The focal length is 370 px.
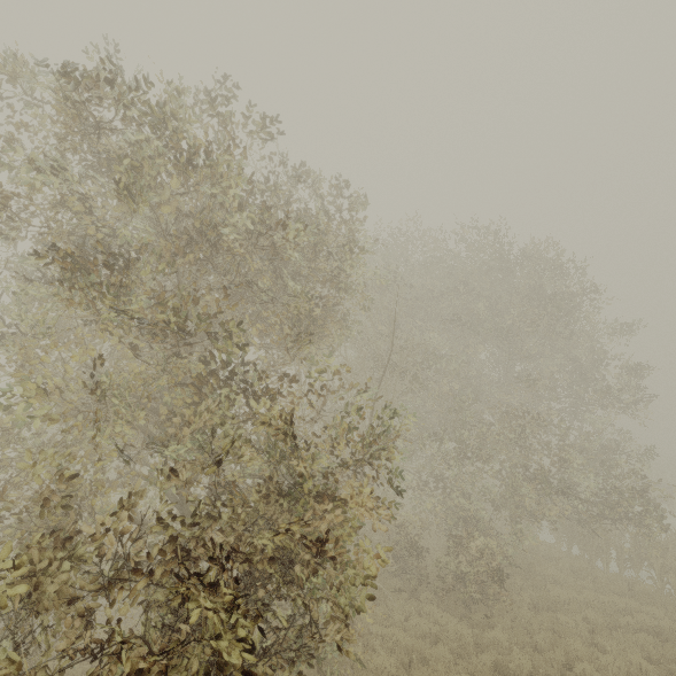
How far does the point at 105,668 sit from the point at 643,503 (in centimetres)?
1805

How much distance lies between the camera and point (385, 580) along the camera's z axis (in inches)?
551

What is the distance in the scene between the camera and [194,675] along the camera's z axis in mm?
3089

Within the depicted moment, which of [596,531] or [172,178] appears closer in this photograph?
[172,178]

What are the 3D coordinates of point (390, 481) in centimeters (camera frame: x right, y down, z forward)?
(74, 201, 519)

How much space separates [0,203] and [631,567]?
77.6 ft

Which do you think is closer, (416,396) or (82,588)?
(82,588)

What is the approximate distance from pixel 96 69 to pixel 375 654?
556 inches

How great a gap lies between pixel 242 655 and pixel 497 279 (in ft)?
55.5

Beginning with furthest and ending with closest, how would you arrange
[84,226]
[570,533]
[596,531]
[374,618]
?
[570,533], [596,531], [374,618], [84,226]

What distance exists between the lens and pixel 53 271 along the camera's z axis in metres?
5.69

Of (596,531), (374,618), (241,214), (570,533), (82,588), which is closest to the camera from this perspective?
(82,588)

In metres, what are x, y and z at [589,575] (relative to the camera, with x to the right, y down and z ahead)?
(10.02, 9.45, 14.81)

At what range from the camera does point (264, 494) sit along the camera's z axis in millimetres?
5216

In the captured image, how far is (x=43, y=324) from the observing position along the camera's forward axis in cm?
451

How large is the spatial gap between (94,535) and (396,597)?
40.5ft

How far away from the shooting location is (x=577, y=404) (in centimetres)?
1839

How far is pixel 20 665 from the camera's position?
2.60 meters

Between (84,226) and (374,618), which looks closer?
(84,226)

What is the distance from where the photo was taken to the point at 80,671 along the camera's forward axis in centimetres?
872

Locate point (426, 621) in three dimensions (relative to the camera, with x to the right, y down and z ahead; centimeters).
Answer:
(266, 848, 1117)

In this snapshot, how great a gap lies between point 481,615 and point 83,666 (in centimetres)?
1095

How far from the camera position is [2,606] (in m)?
2.82
